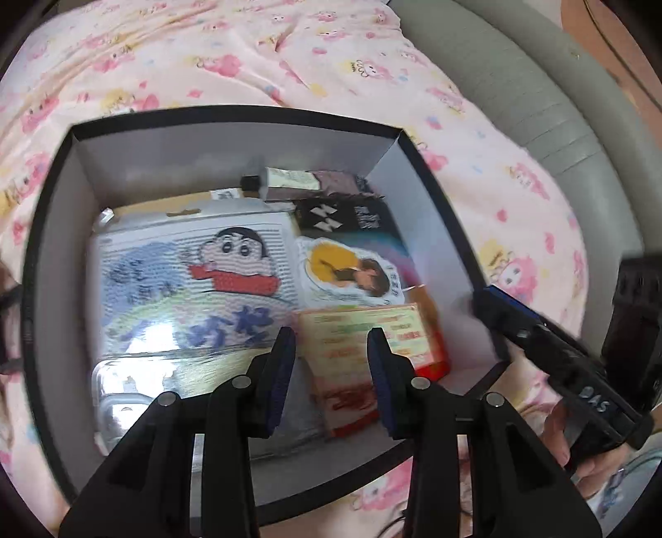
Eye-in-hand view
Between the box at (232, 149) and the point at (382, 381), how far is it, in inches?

7.3

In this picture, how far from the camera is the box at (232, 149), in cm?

17.1

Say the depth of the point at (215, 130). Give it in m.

0.149

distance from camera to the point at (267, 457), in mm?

119

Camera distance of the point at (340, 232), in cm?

20.9

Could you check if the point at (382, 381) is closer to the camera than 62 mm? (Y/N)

N

